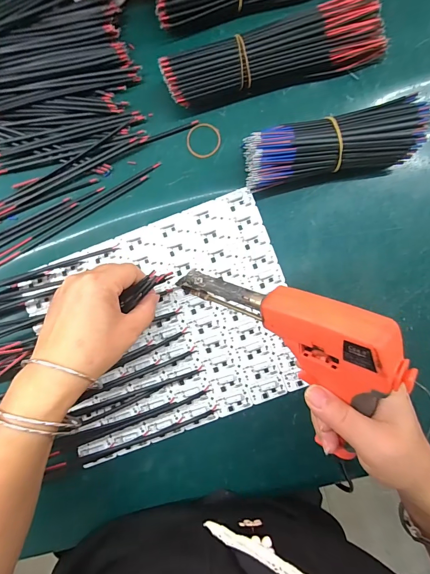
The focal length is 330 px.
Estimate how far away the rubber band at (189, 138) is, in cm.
32.5
